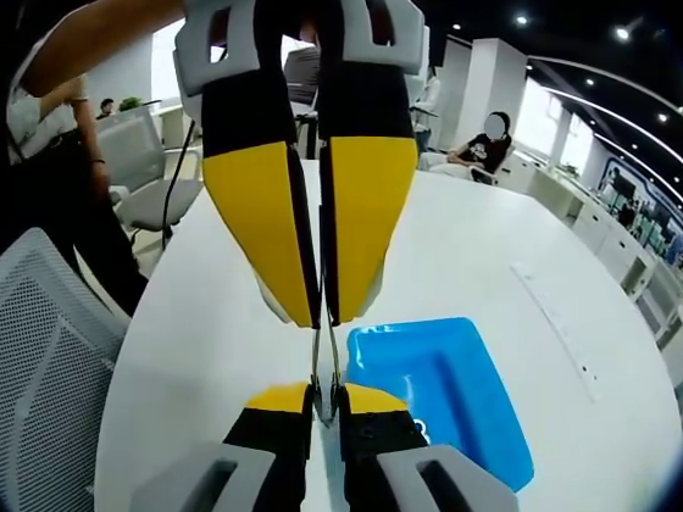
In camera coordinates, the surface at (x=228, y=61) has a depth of 4.9 cm.
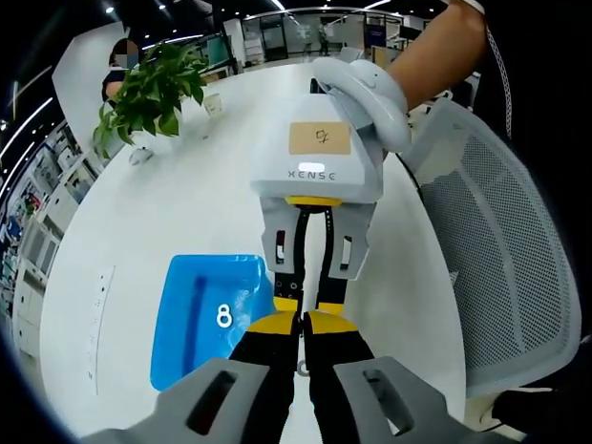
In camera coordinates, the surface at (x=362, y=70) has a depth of 6.7 cm.
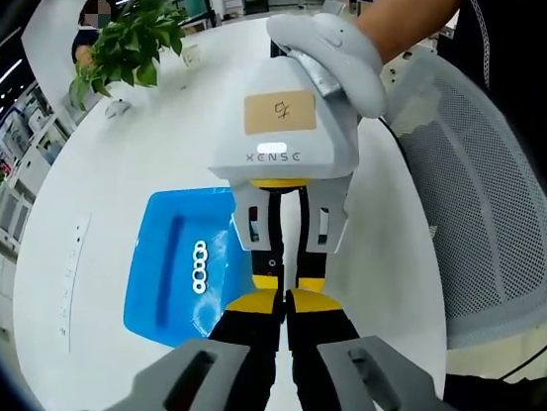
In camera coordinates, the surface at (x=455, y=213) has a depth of 20.6 cm.
